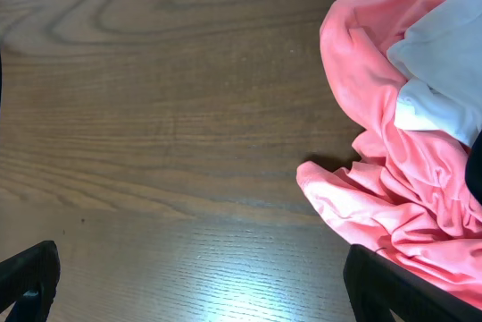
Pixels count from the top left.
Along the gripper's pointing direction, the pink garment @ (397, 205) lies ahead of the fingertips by 0.11 metres.
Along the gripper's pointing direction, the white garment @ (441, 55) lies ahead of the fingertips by 0.14 metres.
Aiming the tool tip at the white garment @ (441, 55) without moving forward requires 0.16 metres right and 0.05 metres up.
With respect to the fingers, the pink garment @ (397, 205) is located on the right.
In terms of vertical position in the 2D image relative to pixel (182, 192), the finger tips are further down.
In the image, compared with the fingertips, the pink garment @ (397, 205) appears higher.
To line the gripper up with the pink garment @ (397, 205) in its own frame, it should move 0.15 metres right and 0.05 metres down.
